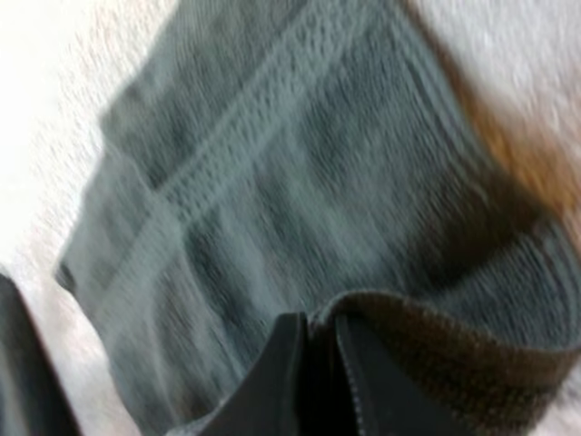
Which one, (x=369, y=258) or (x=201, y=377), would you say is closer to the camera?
(x=369, y=258)

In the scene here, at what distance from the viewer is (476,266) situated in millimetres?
178

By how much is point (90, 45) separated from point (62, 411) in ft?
0.97

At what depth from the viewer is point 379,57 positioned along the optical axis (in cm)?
18.3

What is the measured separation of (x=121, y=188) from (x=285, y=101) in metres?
0.14

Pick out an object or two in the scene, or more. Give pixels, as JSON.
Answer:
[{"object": "hem", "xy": [436, 337]}]

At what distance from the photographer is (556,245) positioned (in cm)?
16.0

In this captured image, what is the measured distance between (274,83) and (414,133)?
2.51 inches

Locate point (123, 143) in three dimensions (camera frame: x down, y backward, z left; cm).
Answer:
(-4.4, -29.4, 9.2)

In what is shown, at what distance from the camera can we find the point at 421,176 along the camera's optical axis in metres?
0.18

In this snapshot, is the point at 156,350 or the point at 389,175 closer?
the point at 389,175

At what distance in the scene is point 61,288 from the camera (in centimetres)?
39.7

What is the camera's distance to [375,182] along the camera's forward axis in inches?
7.64

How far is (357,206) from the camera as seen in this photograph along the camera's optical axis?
0.20 m

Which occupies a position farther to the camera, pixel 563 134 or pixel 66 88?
pixel 66 88

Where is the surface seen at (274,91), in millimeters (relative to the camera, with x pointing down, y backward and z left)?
(-53, -216, 9)

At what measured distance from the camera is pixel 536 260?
6.52 inches
